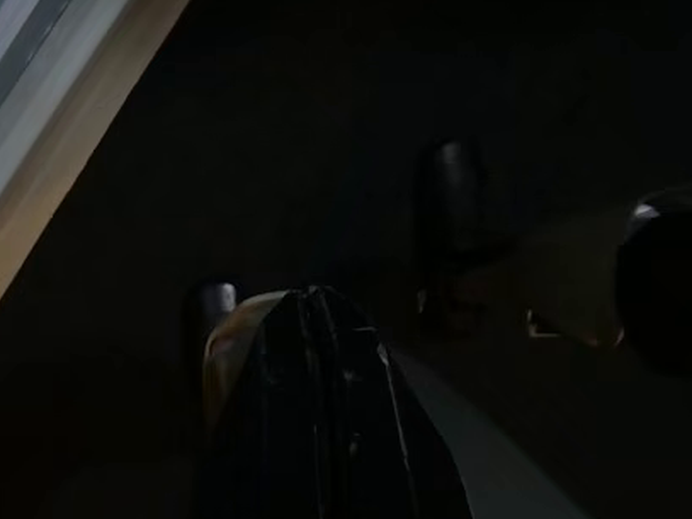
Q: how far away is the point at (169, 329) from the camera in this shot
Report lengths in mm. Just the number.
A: 645
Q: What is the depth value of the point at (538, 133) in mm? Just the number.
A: 704
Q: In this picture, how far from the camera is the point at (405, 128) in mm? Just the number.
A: 676
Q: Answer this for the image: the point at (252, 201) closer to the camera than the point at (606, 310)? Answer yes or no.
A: no
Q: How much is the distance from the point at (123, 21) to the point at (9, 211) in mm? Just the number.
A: 201
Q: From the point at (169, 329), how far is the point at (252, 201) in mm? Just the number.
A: 144
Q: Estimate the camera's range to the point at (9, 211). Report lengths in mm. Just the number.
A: 596
